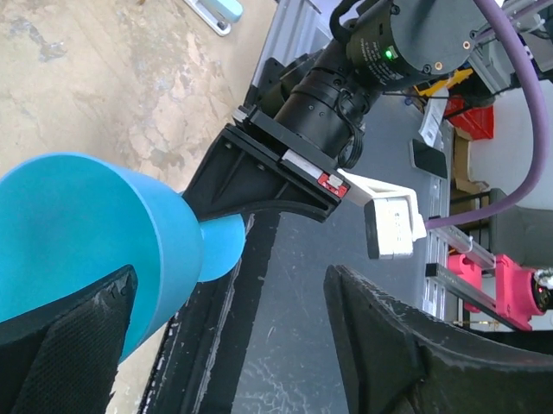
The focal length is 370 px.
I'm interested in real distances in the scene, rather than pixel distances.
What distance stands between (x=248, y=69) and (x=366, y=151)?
0.29 meters

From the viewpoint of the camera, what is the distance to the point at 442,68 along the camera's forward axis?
0.702 ft

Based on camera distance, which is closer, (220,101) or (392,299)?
(392,299)

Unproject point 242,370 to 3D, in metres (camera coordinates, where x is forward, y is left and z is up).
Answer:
(0.473, 0.044, -0.210)

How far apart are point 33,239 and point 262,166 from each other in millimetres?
157

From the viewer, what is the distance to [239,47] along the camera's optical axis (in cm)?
60.1

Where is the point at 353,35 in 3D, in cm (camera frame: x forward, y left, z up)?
(24.8, -5.1, 11.3)

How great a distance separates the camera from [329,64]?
0.908ft

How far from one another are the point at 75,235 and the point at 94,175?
3.8 centimetres

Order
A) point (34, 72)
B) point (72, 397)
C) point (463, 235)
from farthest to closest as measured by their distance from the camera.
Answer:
1. point (463, 235)
2. point (34, 72)
3. point (72, 397)

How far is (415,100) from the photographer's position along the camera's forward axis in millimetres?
909

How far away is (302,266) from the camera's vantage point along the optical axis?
0.58 m

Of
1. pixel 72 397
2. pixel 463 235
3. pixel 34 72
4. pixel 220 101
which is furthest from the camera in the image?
pixel 463 235

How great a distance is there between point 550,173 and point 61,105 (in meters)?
2.71

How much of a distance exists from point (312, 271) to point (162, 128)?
0.31m

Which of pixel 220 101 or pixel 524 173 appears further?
pixel 524 173

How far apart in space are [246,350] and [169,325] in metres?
0.11

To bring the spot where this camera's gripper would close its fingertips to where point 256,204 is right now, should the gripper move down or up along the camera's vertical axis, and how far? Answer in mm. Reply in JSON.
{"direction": "up", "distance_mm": 28}

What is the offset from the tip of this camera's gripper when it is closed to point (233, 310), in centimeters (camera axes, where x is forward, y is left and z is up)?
(33.5, 4.1, -11.0)

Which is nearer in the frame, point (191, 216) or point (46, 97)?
point (191, 216)

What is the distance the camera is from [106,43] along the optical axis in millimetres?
455

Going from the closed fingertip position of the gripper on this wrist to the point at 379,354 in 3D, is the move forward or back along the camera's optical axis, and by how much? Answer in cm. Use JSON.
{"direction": "back", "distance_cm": 4.5}

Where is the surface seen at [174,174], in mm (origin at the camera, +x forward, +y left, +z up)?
(479, 134, 42)

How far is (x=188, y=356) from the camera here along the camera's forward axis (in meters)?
0.43

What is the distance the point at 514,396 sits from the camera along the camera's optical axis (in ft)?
0.17

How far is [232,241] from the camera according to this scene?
290 millimetres

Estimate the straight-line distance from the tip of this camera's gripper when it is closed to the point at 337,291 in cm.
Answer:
3.9
